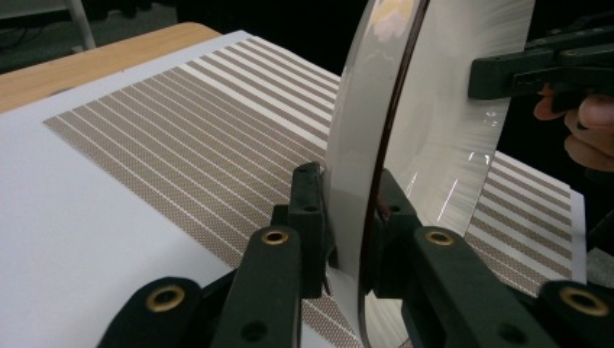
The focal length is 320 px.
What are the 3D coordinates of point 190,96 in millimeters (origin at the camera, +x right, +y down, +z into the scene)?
(-126, -84, 339)

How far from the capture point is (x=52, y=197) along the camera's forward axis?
23.3 cm

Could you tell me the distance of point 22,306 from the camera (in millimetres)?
183

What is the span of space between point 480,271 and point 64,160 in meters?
0.31

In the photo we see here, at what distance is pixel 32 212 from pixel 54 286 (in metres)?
0.07

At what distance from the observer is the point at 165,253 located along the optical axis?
21.9 centimetres

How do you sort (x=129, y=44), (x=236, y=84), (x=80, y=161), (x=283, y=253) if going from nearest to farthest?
(x=283, y=253), (x=80, y=161), (x=236, y=84), (x=129, y=44)

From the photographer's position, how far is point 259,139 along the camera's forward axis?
31.3 centimetres

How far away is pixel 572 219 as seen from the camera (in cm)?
31.4

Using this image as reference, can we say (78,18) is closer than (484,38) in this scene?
No

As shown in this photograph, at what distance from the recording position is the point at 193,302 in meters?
0.06

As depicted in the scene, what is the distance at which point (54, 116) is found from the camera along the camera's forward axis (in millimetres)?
287

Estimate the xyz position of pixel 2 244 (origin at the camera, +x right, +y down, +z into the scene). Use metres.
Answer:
(-0.200, 0.046, 0.205)

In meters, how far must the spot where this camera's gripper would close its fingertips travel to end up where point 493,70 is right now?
0.13

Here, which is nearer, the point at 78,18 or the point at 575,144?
the point at 575,144

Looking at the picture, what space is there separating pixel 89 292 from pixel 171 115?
179 millimetres

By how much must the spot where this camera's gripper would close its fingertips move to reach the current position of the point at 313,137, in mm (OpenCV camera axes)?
(-3, -46, 215)

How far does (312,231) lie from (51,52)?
177.9cm

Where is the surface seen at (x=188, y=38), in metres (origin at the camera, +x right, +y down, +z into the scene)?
(-0.173, -0.199, 0.458)

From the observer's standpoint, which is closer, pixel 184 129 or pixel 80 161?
pixel 80 161

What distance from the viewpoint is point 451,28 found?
6.29 inches

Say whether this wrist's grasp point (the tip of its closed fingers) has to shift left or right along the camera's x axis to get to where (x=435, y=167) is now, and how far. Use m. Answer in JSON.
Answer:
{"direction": "right", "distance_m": 0.071}

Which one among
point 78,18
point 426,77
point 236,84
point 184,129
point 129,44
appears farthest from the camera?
point 78,18

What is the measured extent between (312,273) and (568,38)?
0.661 ft

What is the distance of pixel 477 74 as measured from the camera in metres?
0.18

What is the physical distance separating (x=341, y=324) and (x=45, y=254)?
0.20 m

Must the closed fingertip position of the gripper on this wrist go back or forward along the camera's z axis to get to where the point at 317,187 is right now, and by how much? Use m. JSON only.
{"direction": "back", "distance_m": 0.020}
